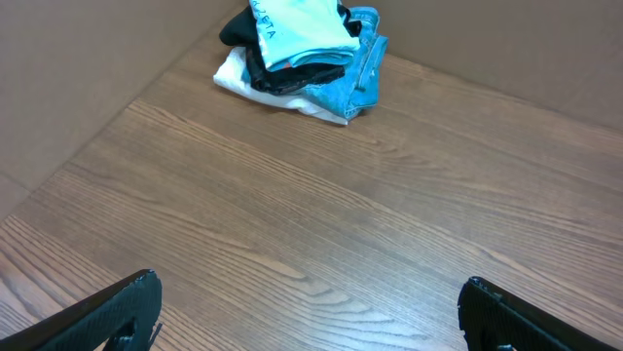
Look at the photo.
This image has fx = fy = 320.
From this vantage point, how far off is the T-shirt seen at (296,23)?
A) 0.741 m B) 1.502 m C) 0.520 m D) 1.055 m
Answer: C
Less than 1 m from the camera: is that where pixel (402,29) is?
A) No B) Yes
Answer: B
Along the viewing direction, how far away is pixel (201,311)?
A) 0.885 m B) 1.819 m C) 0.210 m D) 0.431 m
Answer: D
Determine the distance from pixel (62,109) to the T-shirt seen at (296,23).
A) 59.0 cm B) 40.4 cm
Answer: B
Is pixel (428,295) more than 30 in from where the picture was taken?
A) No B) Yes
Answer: A
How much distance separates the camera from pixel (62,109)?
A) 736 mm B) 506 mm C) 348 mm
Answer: B
